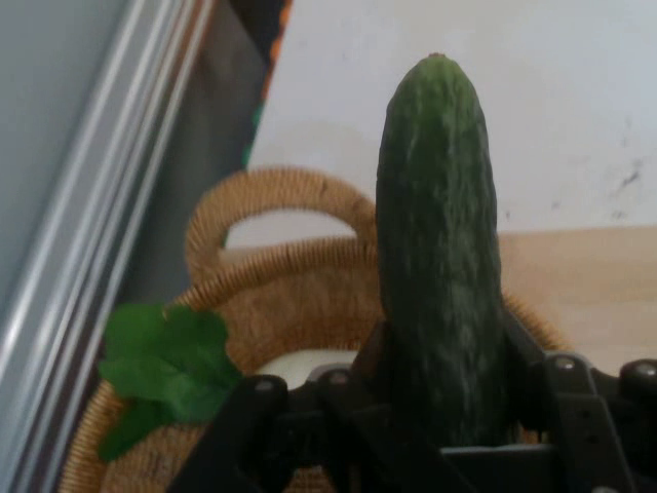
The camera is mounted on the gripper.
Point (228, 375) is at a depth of 0.309 metres.
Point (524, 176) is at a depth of 0.402 metres.
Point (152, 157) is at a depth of 0.577 metres.
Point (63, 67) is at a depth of 0.546 metres.
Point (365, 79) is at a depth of 0.470 metres.
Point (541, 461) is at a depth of 0.109 metres.
